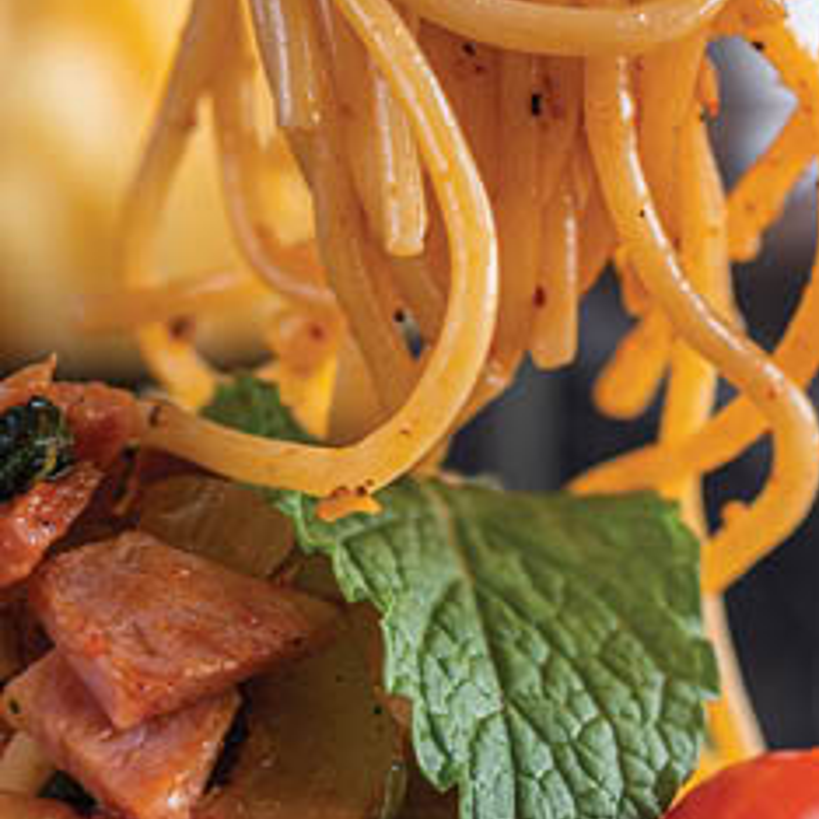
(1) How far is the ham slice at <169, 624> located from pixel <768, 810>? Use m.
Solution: 0.054 meters
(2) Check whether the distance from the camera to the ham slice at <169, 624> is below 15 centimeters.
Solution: no
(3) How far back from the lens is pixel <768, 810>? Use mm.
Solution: 331 millimeters
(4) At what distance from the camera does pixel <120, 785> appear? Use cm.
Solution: 31.1 centimeters
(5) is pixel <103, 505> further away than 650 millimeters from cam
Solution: no
